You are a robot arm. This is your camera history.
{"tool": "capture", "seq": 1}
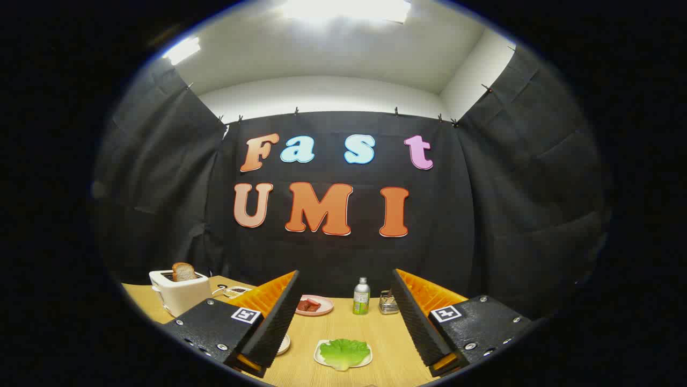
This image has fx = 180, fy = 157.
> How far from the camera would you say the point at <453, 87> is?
137.9 cm
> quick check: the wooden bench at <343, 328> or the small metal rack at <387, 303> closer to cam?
the wooden bench
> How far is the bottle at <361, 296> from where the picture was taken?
54.6 cm
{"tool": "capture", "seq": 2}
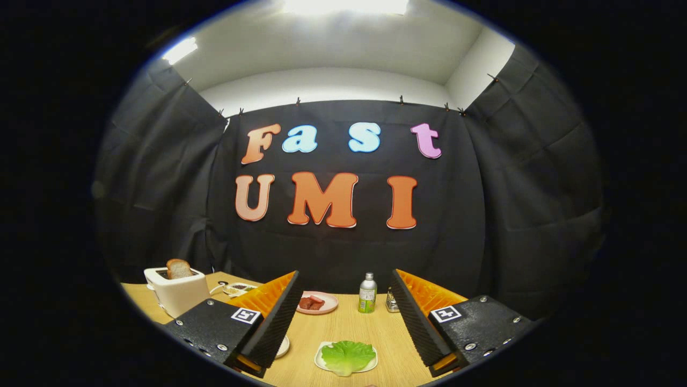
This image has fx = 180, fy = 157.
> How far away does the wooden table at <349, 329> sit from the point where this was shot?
40.8 cm
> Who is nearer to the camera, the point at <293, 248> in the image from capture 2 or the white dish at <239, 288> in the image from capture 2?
the white dish at <239, 288> in the image from capture 2
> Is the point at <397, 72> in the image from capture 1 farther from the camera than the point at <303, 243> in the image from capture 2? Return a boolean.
true
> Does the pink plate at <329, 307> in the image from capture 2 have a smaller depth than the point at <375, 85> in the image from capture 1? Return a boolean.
true
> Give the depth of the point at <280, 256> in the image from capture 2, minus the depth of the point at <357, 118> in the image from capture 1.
-25.4 cm
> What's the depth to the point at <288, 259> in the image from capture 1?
90.3 cm
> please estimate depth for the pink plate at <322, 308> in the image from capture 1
59.2 cm
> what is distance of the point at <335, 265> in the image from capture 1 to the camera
87.8 cm
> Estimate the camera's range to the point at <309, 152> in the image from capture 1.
108.2 cm
